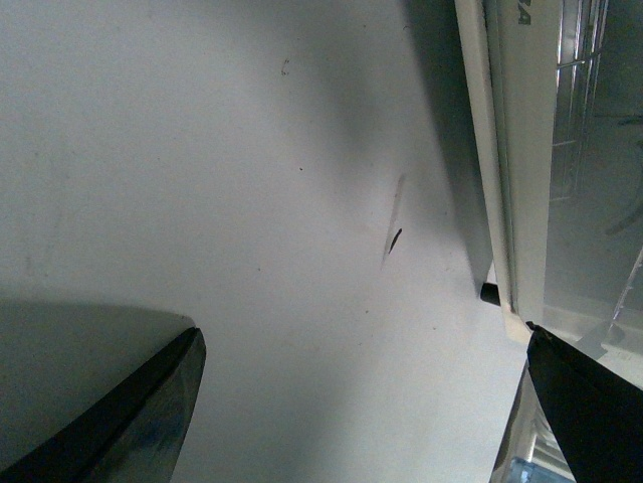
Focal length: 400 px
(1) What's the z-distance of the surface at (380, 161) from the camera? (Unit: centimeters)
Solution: Estimated at 15.4 cm.
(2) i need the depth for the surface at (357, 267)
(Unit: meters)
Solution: 0.156 m or so.
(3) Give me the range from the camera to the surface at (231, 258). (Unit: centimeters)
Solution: Its depth is about 10.3 cm.
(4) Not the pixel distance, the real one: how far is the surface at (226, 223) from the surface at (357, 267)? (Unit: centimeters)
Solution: Looks like 6.9 cm.
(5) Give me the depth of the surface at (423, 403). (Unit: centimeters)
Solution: The camera is 26.8 cm from the surface at (423, 403).
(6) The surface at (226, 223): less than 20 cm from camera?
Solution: yep
